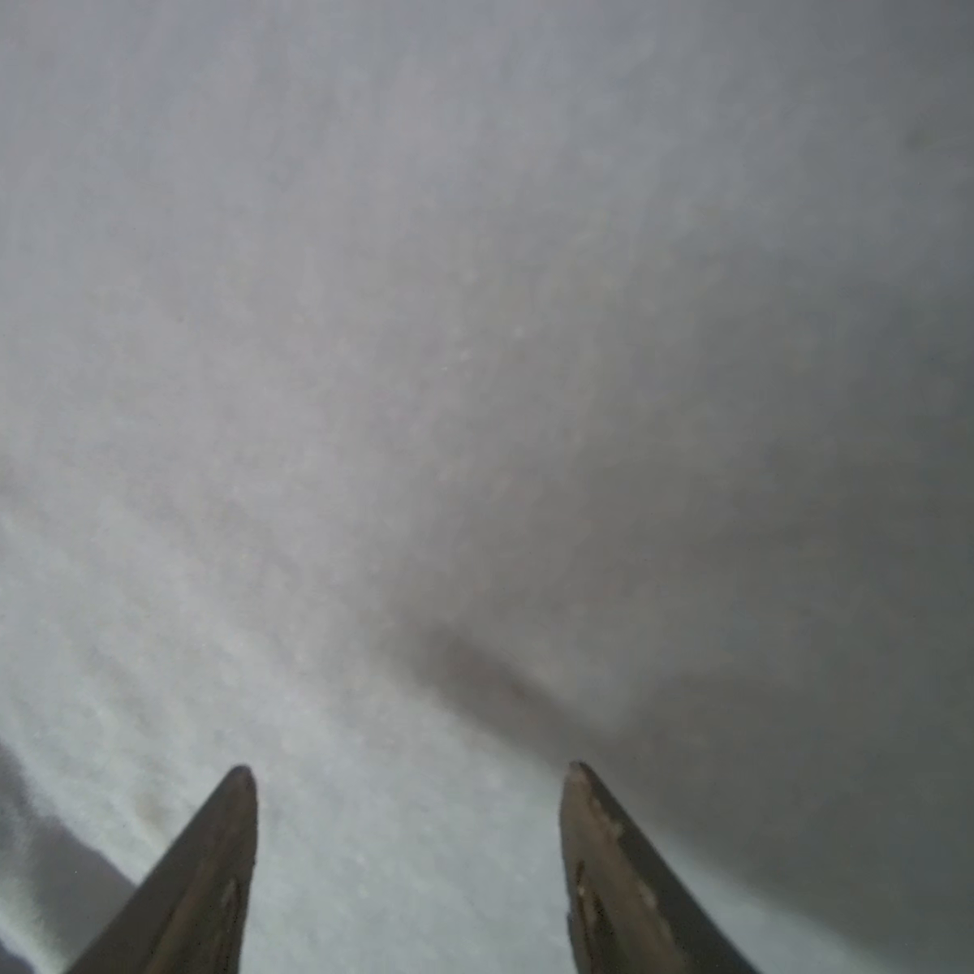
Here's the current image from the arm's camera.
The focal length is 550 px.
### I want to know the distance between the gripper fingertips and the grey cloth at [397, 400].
0.073 meters

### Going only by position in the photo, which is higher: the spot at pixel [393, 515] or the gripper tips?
the spot at pixel [393, 515]

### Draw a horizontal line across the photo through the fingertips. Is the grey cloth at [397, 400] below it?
no

